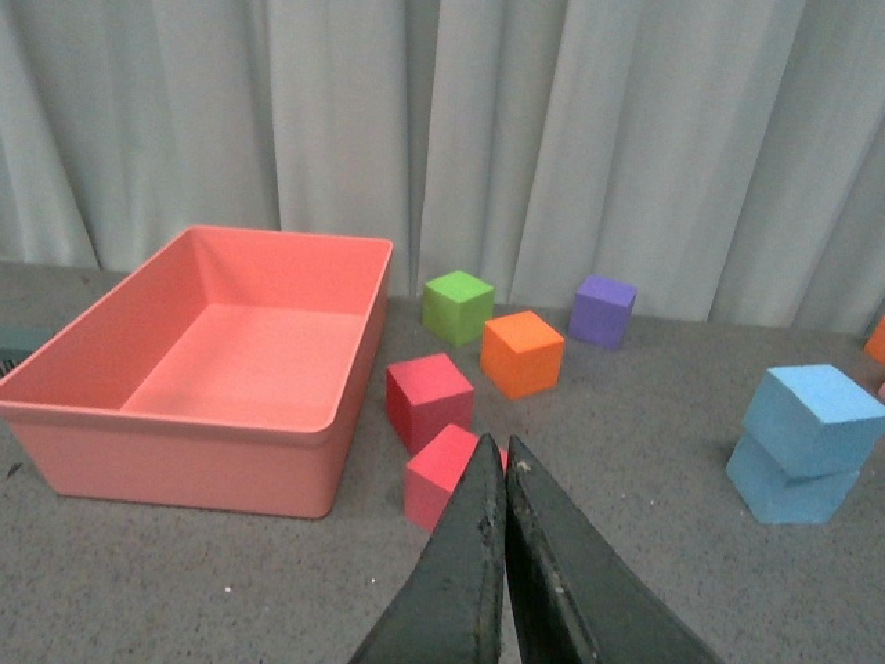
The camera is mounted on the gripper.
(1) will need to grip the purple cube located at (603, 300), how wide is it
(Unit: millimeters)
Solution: Something like 65 mm.
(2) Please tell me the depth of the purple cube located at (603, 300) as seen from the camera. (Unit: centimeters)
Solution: About 63.8 cm from the camera.
